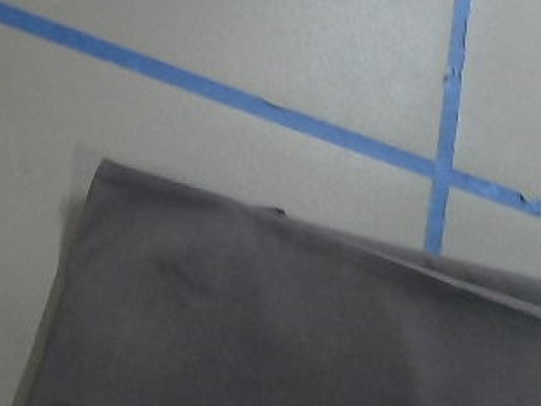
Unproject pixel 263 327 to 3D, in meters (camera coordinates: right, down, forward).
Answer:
(-0.003, 0.056, 0.361)

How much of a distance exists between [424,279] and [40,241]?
183mm

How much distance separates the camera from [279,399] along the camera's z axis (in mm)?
355

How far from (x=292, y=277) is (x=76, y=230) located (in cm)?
10.1

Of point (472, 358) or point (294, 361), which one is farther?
point (472, 358)

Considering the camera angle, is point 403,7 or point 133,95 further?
point 403,7

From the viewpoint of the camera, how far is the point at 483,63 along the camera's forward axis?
1.482 feet

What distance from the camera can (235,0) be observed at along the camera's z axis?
406 millimetres

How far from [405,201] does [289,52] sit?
0.312ft

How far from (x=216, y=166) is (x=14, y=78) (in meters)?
0.10

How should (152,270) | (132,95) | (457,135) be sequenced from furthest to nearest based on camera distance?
(457,135), (132,95), (152,270)

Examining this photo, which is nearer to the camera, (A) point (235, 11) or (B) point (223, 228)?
(B) point (223, 228)

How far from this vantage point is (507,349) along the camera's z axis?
404mm

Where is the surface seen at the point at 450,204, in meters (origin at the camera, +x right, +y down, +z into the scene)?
(0.092, 0.001, 0.417)

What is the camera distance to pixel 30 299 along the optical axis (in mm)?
331

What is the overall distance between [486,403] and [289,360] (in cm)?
10.4

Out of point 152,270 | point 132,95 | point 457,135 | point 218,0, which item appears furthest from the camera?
point 457,135

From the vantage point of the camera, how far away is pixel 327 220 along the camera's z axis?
389mm

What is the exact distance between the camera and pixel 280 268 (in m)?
0.37

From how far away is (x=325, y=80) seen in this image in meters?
0.41

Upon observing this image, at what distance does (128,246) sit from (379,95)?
15.8 centimetres

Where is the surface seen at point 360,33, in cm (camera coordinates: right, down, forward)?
(4.7, -8.9, 42.7)

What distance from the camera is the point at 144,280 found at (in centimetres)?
34.5
